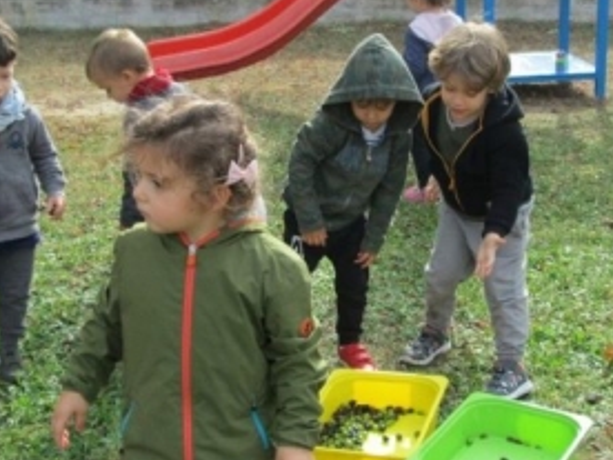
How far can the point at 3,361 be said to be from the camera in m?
4.45

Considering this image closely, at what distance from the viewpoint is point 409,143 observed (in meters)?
4.21

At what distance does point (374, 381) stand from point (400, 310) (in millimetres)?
882

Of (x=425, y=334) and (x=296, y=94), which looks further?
(x=296, y=94)

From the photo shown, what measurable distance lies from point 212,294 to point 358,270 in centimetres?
185

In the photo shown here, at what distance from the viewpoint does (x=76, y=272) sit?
549cm

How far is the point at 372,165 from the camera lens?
4099mm

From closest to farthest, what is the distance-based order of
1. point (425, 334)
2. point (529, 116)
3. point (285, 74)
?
point (425, 334) < point (529, 116) < point (285, 74)

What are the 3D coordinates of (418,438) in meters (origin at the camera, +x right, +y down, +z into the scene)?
(0.38, 0.70, 3.93)

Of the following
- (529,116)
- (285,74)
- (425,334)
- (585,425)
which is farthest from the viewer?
(285,74)

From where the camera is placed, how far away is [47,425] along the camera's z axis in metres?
4.11

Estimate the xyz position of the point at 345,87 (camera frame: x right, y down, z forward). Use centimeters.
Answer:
(13, -49, 393)

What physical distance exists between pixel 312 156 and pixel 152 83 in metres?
0.90

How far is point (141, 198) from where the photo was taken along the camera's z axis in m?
2.54

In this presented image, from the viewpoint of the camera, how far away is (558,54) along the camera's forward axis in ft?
31.1

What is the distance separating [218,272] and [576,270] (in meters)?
3.23

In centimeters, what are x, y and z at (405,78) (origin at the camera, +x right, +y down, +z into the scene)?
(34, -52, 392)

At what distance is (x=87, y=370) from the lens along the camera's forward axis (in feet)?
8.96

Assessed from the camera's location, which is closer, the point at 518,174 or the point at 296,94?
the point at 518,174

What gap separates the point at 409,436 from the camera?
13.2 ft

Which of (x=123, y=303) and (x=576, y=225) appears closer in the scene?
(x=123, y=303)

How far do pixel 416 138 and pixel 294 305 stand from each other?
75.1 inches

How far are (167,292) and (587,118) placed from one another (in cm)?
637
